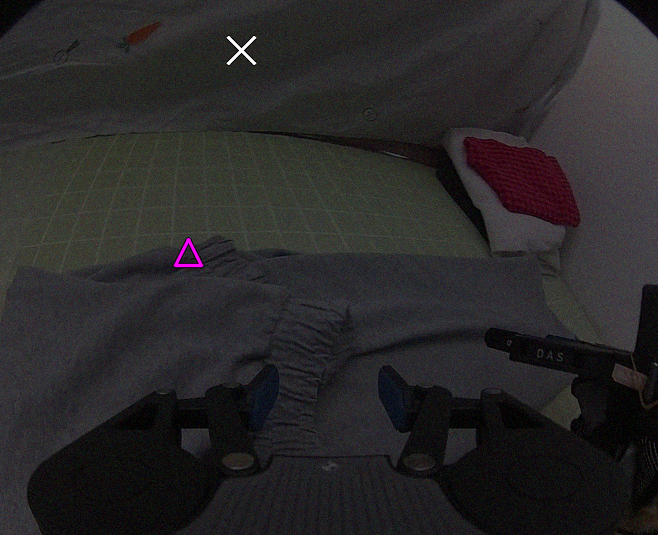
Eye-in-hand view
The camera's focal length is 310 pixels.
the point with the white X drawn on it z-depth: 13.8 in
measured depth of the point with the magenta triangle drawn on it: 9.0 in
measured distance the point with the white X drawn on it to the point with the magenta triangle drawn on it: 14.8 in
